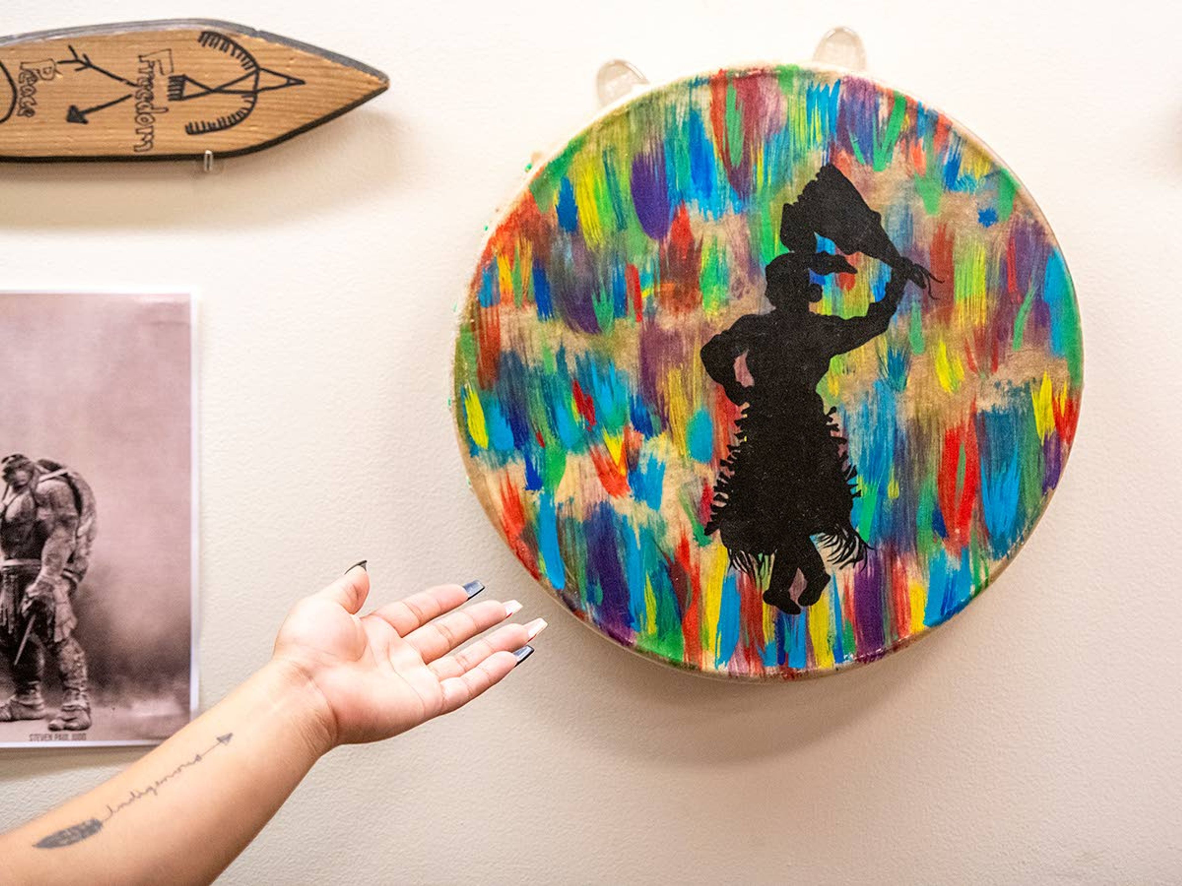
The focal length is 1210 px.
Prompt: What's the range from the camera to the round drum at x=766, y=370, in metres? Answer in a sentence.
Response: Relative to the camera, the round drum at x=766, y=370 sits at a depth of 0.770m.

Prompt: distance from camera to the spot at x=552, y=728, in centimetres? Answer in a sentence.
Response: The spot at x=552, y=728 lies at roughly 83.9cm from the camera.

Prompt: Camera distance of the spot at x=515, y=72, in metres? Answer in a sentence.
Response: The depth of the spot at x=515, y=72 is 0.809m.

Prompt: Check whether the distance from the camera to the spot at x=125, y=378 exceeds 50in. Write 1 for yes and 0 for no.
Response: 0

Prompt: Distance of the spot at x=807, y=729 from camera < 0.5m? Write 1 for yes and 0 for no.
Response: 0

